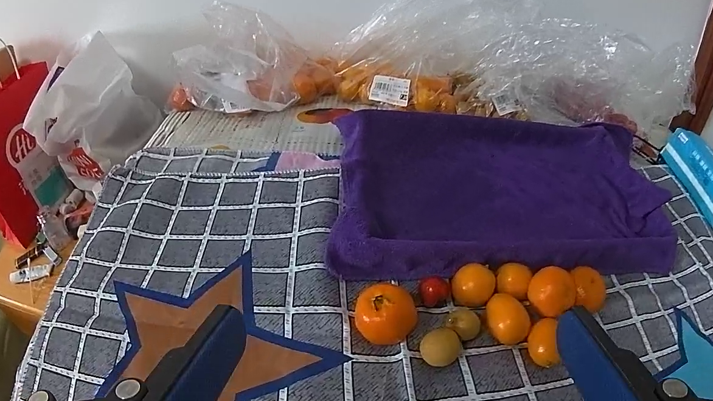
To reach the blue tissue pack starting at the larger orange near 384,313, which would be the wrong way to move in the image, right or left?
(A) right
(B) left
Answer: (B) left
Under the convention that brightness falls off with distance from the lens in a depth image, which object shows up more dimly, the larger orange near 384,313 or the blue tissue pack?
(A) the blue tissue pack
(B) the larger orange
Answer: (A) the blue tissue pack
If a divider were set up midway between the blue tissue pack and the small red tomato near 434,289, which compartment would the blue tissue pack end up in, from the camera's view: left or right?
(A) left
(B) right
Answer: (B) right
